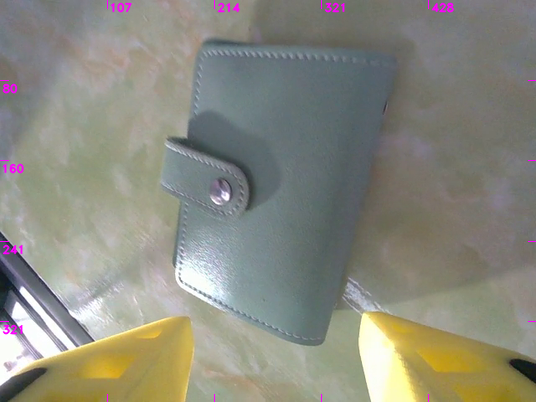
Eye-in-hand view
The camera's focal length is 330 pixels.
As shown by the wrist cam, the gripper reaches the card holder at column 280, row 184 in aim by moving up.
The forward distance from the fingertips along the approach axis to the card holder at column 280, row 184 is 4.1 centimeters.
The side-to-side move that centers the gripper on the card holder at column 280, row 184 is 0.2 centimeters to the right.
